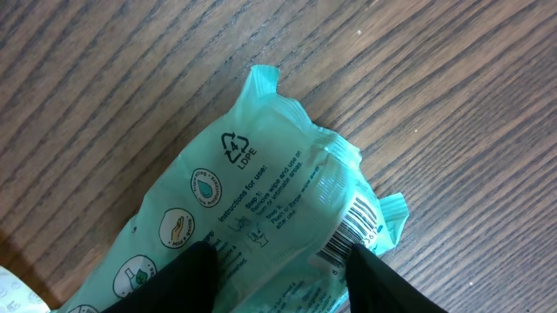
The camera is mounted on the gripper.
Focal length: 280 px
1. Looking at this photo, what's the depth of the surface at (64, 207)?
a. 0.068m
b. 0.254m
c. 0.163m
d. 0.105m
d.
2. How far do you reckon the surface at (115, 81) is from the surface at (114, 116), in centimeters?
1.3cm
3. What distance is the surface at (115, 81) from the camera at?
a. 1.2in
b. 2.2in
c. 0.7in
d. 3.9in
d.
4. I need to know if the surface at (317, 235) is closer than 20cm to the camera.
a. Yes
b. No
a.
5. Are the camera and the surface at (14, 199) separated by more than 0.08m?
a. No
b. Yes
b.
